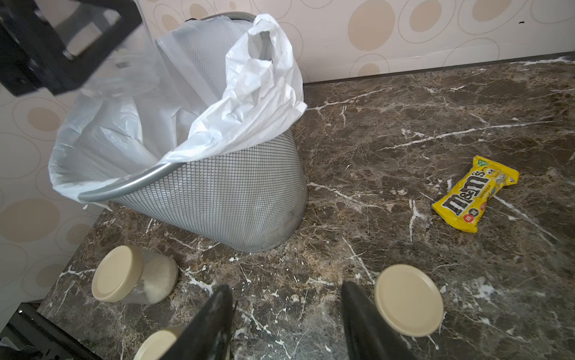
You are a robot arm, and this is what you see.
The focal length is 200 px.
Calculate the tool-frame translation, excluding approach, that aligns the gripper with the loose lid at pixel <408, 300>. Right by 16.6 centimetres; down by 17.3 centimetres
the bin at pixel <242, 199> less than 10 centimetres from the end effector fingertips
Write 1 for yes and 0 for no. 0
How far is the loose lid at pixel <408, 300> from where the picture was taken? 27.5 centimetres
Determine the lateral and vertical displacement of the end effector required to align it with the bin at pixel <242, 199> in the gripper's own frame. Left by 5.7 centimetres; down by 4.4 centimetres
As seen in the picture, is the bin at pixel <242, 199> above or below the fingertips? Above
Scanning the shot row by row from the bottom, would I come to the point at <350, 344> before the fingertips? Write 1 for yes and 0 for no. 1
